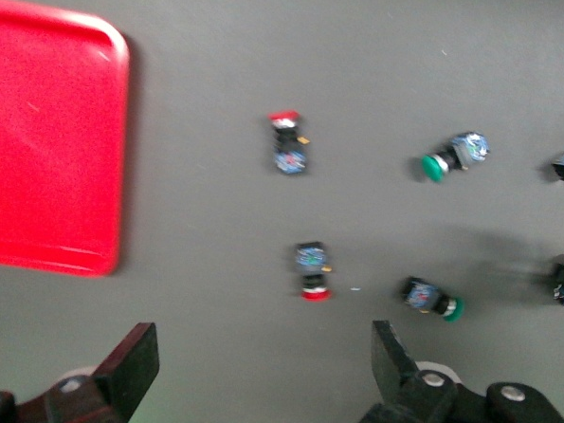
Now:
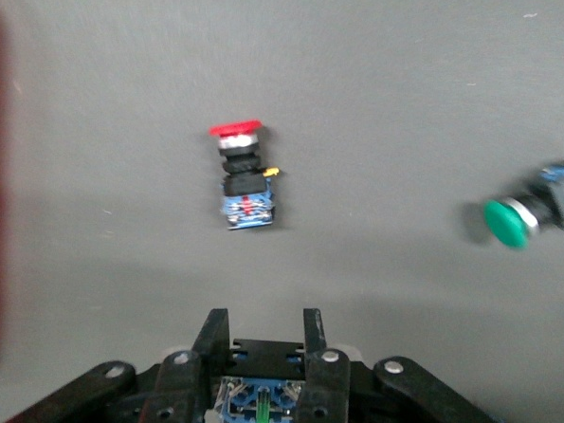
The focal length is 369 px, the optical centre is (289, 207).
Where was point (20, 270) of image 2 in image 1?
[144, 205]
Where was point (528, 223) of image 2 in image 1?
[443, 167]
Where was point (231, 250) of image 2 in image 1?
[277, 188]
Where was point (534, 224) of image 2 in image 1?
[446, 167]
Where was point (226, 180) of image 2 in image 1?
[279, 146]
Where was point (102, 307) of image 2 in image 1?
[196, 227]
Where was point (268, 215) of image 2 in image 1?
[303, 166]
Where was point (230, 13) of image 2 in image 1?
[278, 49]
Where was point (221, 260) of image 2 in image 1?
[271, 194]
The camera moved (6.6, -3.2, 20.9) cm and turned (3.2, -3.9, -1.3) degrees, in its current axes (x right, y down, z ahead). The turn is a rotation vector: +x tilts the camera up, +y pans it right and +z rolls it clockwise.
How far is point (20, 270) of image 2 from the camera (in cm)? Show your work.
Same point in image 1: (144, 205)
Lens distortion: small
With the camera's turn undone = (144, 205) rotated by (-3.2, 3.9, 1.3) degrees = (172, 222)
Parallax in x = 172 - 20 = 152 px
Pixels from centre = 172 - 289 = -117 px
Depth = (focal length × move right - pixels from centre × move ahead) / parallax = (369 × 6.6 - (-117) × 20.9) / 152 = (2435.4 - (-2445.3)) / 152 = 4880.7 / 152 = 32.1 cm
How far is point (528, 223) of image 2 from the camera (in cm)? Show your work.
Same point in image 1: (443, 167)
Lens distortion: small
With the camera's turn undone = (443, 167) rotated by (-3.2, 3.9, 1.3) degrees = (473, 191)
Parallax in x = 473 - 528 = -55 px
Pixels from centre = 473 - 289 = 184 px
Depth = (focal length × move right - pixels from centre × move ahead) / parallax = (369 × 6.6 - 184 × 20.9) / (-55) = (2435.4 - 3845.6) / (-55) = -1410.2 / (-55) = 25.6 cm
